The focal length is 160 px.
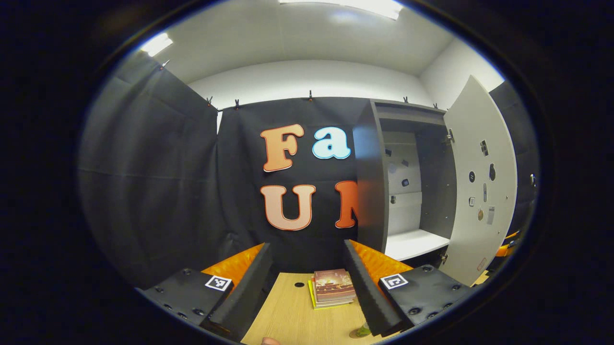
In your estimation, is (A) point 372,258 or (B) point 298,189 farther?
(B) point 298,189

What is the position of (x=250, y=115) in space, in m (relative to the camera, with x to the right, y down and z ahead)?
(-0.405, -0.480, 0.985)

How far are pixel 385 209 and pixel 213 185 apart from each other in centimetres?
89.0

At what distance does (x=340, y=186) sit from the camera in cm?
83.7

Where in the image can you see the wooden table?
[292,316]

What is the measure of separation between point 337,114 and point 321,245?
37.61 inches

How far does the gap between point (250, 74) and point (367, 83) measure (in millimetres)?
1624

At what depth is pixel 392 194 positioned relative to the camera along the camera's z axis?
2.256ft

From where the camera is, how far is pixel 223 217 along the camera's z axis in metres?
0.815

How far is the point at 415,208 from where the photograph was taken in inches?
25.69

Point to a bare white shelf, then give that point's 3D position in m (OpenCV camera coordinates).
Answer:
[415,242], at (0.488, 0.347, 0.495)

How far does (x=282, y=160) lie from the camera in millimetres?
920

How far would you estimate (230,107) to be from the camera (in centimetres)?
96.8

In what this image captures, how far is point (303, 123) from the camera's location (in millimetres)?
957

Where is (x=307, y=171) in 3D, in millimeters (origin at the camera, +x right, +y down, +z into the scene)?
(6, -15, 893)

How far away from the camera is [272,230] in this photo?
871 mm

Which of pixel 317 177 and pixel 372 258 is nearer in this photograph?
pixel 372 258

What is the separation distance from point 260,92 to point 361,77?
135.1 cm

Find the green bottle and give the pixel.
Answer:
[363,330]

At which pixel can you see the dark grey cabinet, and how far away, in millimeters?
(369, 177), 553 millimeters

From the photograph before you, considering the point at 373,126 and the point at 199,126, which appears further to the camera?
the point at 199,126
